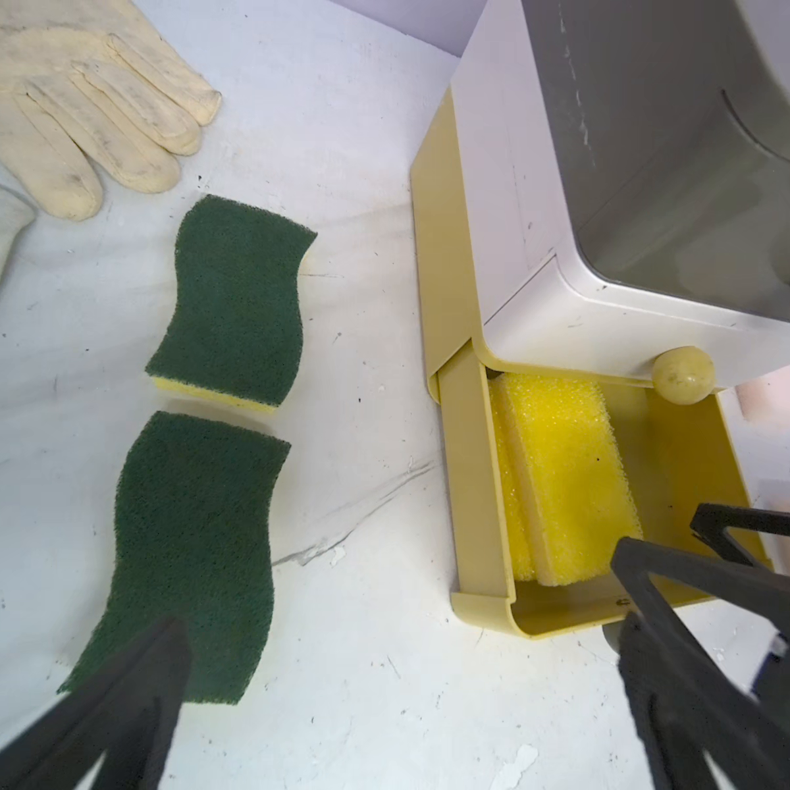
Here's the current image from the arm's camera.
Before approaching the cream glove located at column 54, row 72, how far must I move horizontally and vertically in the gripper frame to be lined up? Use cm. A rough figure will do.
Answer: left 21 cm, up 13 cm
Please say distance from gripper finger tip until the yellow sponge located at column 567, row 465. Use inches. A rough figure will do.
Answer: 8 in
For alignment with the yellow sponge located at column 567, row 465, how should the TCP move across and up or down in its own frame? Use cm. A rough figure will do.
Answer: right 9 cm, down 7 cm
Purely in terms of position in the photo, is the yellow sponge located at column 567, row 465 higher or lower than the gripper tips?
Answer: higher
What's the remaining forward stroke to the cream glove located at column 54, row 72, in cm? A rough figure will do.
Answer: 26 cm
